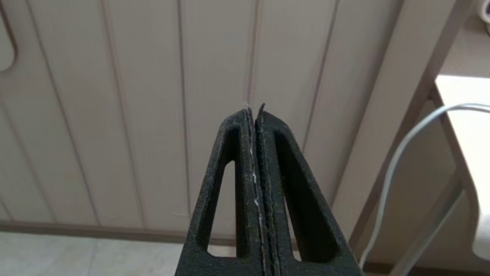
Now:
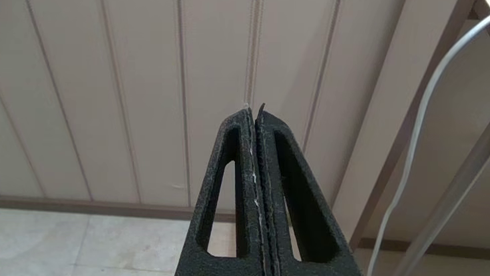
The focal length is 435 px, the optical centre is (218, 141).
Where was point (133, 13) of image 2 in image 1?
[140, 71]
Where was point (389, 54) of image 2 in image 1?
[368, 108]
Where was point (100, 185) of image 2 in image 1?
[107, 213]
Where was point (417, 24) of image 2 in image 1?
[389, 92]
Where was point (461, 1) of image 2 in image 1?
[420, 87]
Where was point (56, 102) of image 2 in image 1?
[68, 142]
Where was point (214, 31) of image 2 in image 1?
[212, 85]
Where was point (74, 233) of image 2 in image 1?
[83, 256]
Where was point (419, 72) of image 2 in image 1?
[389, 136]
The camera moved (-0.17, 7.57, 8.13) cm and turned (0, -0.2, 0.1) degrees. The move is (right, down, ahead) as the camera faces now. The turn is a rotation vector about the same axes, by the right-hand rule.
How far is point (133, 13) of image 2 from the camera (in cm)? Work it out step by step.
In image 1: (140, 71)
Lens distortion: small
With the camera's turn undone = (140, 71) rotated by (0, 0.2, -0.1) degrees = (141, 71)
Parallax in y = 71 − 13 = 58 px
Pixels from centre = 71 − 141 = -70 px
Depth = (focal length × move down − pixels from centre × move ahead) ÷ parallax = (435 × 7.57 − (-70) × 8.13) ÷ 58 = (3292.95 − (-569.1)) ÷ 58 = 3862.05 ÷ 58 = 66.6 cm
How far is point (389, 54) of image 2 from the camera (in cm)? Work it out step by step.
In image 1: (368, 108)
Lens distortion: small
With the camera's turn undone = (368, 108) rotated by (0, 0.2, -0.1) degrees = (370, 108)
Parallax in y = 108 − 54 = 54 px
Pixels from centre = 108 − 141 = -33 px
Depth = (focal length × move down − pixels from centre × move ahead) ÷ parallax = (435 × 7.57 − (-33) × 8.13) ÷ 54 = (3292.95 − (-268.29)) ÷ 54 = 3561.24 ÷ 54 = 65.9 cm
